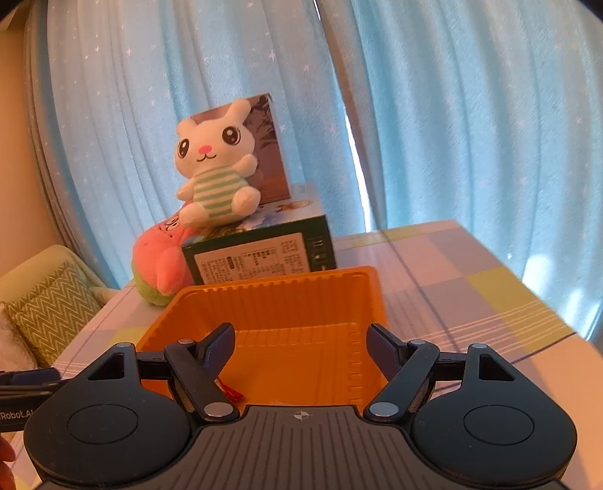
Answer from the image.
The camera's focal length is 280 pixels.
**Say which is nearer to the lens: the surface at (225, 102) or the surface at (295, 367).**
The surface at (295, 367).

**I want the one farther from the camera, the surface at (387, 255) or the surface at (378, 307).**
The surface at (387, 255).

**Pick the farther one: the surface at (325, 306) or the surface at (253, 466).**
The surface at (325, 306).

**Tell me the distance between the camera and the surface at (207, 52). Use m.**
0.539 metres.

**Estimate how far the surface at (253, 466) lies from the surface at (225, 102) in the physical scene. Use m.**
0.736 metres.

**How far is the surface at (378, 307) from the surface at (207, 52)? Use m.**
0.705 metres.

